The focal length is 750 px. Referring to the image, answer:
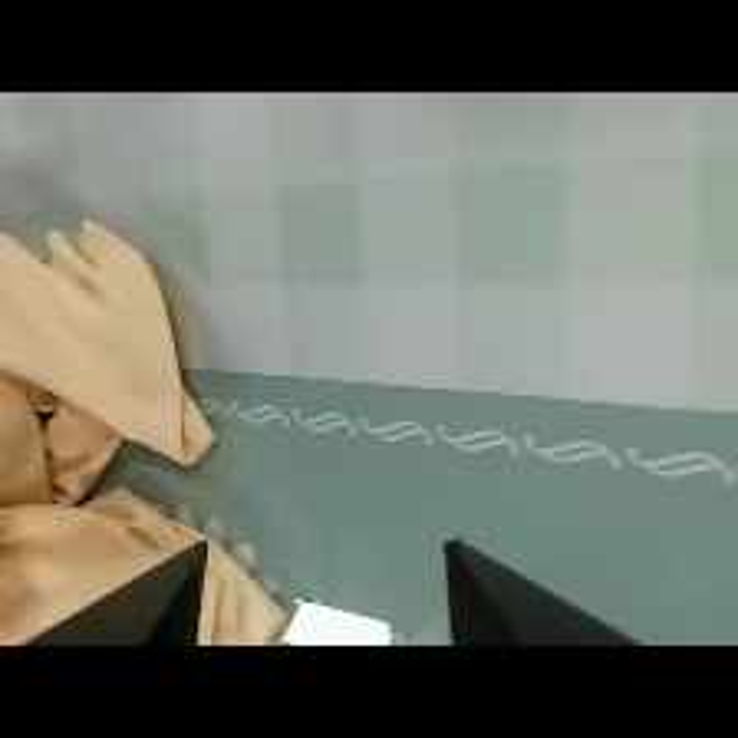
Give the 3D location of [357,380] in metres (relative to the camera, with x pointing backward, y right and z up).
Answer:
(-0.320, 0.016, 0.013)

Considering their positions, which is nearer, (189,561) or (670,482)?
(189,561)

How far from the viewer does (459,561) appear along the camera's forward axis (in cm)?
18.0

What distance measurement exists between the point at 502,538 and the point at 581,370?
0.076 m

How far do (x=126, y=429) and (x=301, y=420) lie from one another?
0.362ft

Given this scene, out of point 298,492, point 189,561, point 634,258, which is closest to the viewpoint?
point 189,561

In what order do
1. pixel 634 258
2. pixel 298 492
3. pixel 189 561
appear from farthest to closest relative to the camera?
pixel 298 492 → pixel 634 258 → pixel 189 561

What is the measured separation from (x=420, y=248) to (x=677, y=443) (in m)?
0.114

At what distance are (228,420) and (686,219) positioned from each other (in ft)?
0.711

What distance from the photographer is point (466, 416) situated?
0.969ft

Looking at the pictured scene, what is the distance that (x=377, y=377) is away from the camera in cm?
31.3

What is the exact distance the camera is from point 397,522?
32.7 centimetres

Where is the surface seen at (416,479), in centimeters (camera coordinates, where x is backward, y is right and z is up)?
(-31.5, 4.0, -2.9)

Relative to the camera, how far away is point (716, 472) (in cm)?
25.0

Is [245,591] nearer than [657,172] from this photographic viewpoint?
No

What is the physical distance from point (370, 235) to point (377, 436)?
8.4 centimetres

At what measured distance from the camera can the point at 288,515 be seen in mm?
362

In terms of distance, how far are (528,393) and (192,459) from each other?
0.182 meters

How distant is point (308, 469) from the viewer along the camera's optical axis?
348 mm

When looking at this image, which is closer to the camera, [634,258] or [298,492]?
[634,258]

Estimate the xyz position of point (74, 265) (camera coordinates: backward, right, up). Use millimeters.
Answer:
(-395, -129, 76)

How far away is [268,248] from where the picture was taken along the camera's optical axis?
32.6cm

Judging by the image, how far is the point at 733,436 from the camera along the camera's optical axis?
0.801 ft
